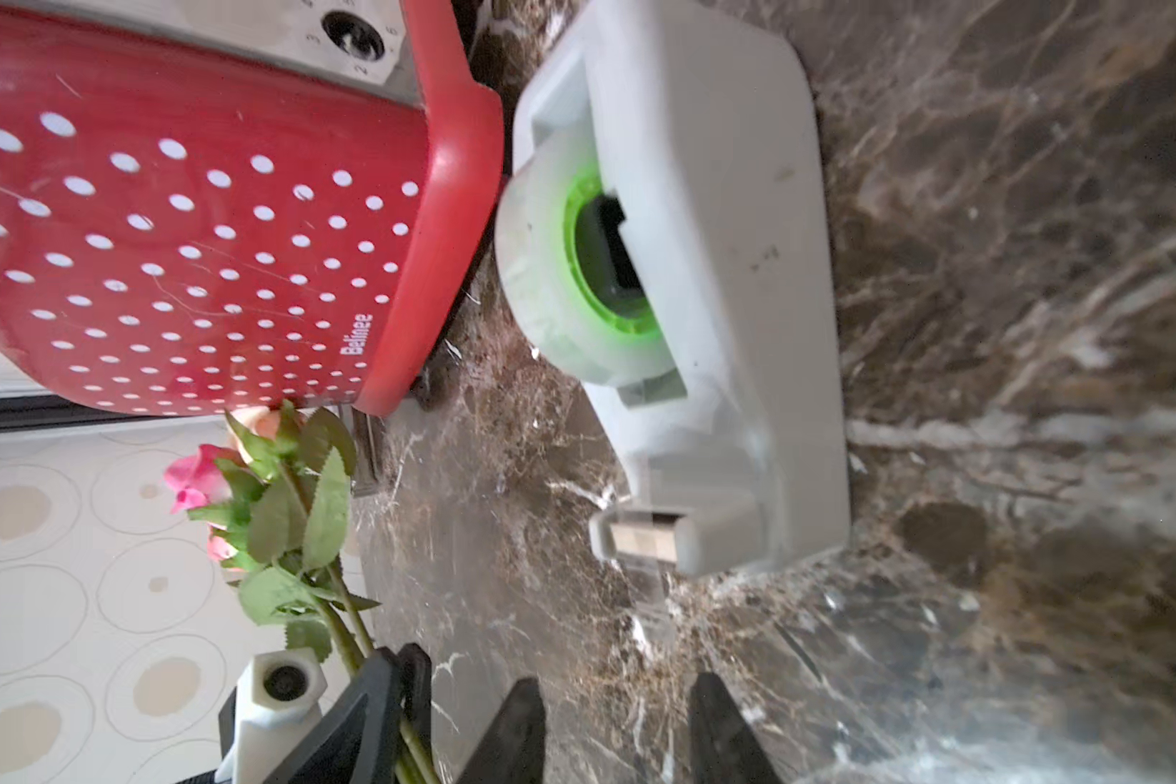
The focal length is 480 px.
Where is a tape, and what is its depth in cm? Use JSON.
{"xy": [734, 296], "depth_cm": 9.0}
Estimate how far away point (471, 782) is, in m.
0.068
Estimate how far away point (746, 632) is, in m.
0.141
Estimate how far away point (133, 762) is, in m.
0.526
